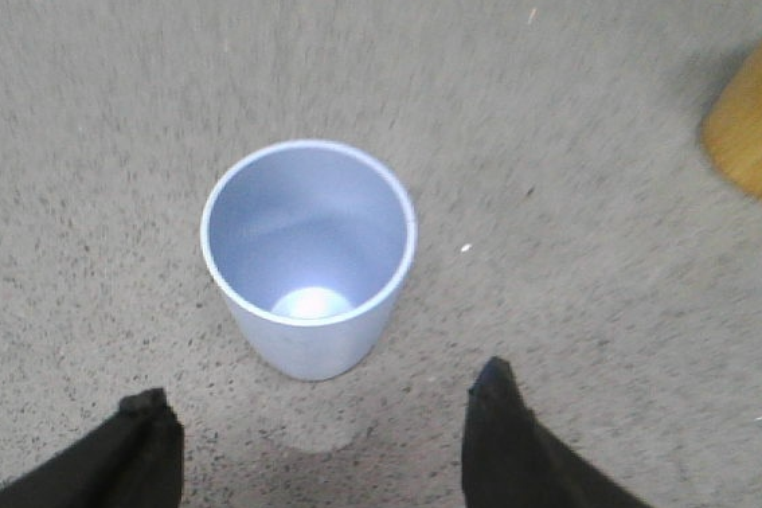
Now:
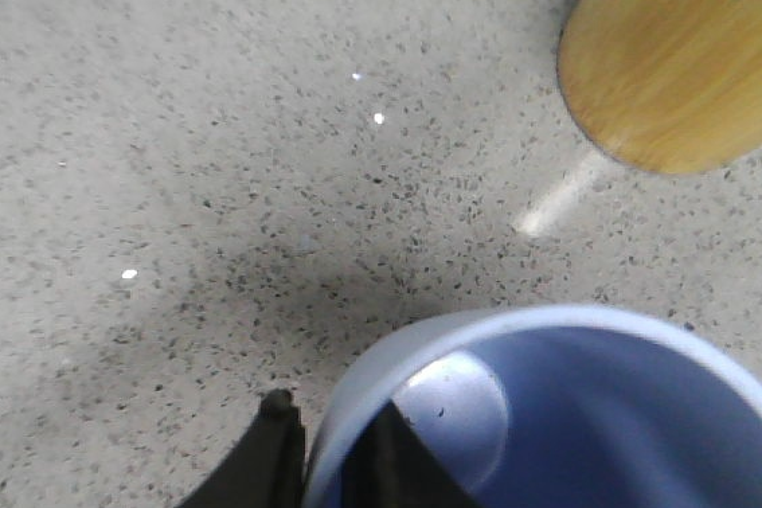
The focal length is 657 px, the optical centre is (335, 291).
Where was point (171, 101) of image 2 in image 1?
[464, 108]
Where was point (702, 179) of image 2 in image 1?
out of view
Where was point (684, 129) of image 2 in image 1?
out of view
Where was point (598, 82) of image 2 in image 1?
[732, 134]
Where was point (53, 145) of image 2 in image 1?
[391, 116]
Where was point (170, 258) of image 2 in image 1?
[449, 184]
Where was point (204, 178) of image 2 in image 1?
[477, 148]
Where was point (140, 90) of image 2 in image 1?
[447, 100]
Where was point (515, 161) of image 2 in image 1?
[672, 178]
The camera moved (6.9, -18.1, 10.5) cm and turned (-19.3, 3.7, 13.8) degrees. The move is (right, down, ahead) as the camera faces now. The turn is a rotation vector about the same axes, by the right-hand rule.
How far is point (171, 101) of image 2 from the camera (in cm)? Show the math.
Match in image 1: (464, 108)
Lens distortion: small
Without the rotation = (464, 108) rotated by (19.3, -3.7, -13.8) degrees = (355, -188)
Disparity in y = -188 - 101 = -289 px
Pixels from centre = -188 - 291 = -479 px
Depth = (focal length · move down - pixels from centre · move ahead) / disparity = (657 · (-18.1) - (-479) · 10.5) / (-289) = (-11891.7 - (-5029.5)) / (-289) = -6862.2 / (-289) = 23.7 cm
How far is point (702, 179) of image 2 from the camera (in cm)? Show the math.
Match in image 1: out of view, so can't triangulate
Estimated depth ≈ 23.4 cm
